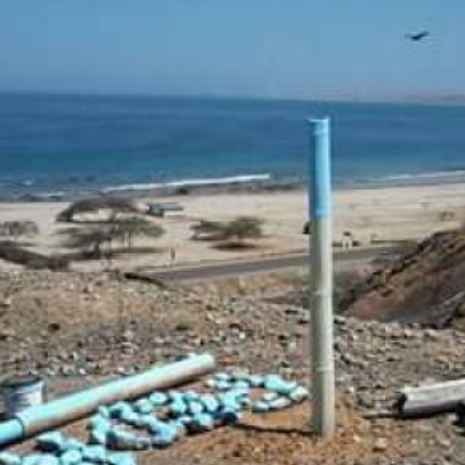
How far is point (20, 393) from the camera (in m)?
5.449
